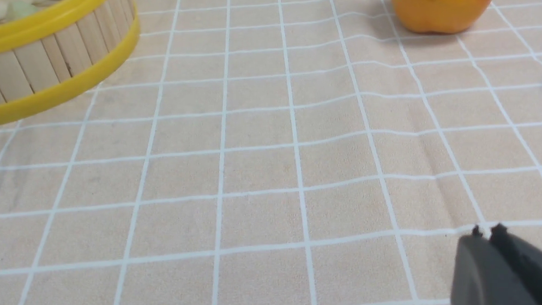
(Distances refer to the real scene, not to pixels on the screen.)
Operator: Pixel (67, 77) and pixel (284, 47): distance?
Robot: approximately 17.1 cm
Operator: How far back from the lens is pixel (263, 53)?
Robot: approximately 41.1 cm
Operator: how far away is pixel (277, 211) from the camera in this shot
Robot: approximately 28.5 cm
